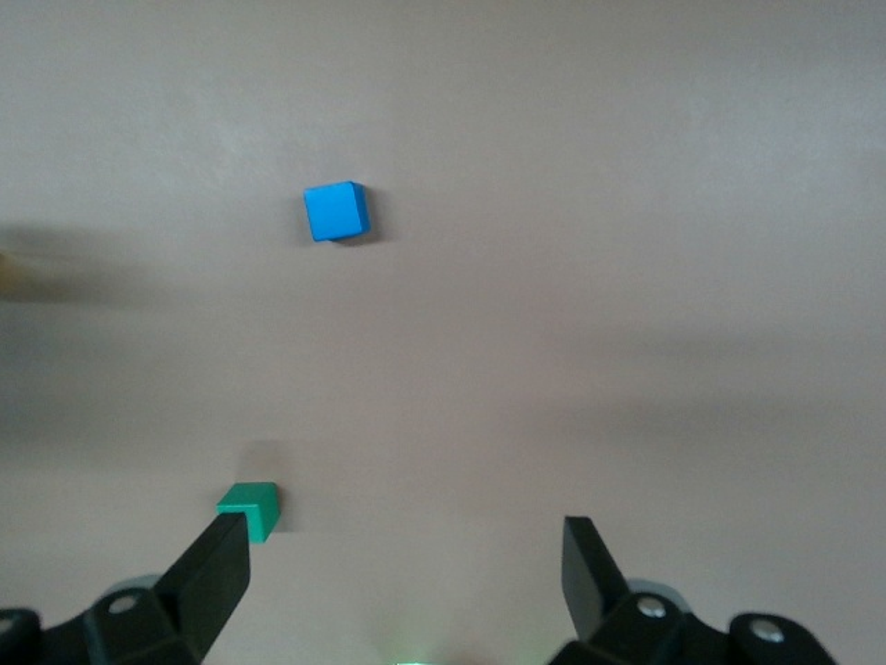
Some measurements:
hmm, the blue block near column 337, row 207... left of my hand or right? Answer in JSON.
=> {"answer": "left"}
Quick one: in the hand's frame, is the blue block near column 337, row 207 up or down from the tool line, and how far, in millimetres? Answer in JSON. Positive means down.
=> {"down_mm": -139}
